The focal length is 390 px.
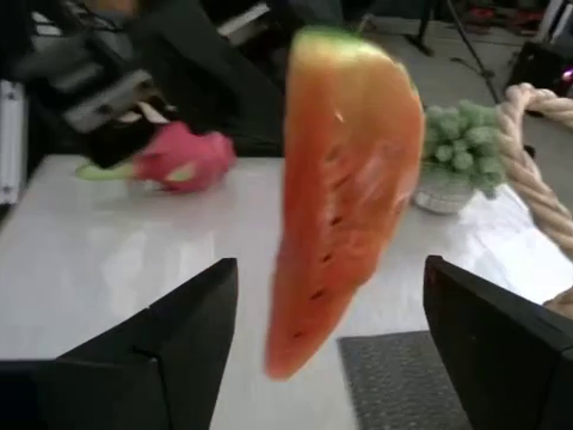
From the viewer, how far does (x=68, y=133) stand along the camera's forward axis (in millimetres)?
171

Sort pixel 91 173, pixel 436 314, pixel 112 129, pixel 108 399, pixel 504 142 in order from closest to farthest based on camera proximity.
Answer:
1. pixel 108 399
2. pixel 436 314
3. pixel 504 142
4. pixel 112 129
5. pixel 91 173

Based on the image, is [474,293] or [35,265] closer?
[474,293]

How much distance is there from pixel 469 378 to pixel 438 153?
16.90 inches

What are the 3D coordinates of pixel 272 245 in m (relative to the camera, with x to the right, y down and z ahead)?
(-0.015, 0.035, 0.456)

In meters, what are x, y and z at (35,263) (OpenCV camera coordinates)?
(-0.254, 0.049, 0.404)

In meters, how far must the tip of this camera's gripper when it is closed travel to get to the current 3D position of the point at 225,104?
0.083

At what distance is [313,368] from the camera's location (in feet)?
1.116

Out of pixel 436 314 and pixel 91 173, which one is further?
pixel 91 173

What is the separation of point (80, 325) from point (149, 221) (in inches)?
5.82

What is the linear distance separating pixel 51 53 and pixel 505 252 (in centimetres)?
50.7

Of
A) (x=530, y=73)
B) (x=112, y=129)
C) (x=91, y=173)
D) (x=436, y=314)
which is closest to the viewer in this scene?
(x=436, y=314)

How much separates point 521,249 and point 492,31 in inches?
187.18

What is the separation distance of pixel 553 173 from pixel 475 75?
5.073 feet

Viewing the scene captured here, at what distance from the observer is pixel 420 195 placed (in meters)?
0.520

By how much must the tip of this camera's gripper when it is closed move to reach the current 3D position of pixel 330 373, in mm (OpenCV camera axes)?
(23, 119, 229)

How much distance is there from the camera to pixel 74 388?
42 mm

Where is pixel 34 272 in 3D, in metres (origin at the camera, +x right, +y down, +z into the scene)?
(-0.249, 0.057, 0.394)

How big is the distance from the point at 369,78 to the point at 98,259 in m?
0.402

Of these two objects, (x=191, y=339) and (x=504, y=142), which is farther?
(x=504, y=142)

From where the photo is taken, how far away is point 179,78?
5.99 inches

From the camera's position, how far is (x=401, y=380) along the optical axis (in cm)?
33.8

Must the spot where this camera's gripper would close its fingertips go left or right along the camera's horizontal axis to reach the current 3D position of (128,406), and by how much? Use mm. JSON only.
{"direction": "left", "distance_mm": 36}

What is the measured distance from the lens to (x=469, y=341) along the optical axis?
8.2 cm

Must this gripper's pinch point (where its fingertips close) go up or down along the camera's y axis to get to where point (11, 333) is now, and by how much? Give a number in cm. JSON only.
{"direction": "down", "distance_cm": 8.4}

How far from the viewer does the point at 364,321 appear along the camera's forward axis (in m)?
0.383

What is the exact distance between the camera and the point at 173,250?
1.432 feet
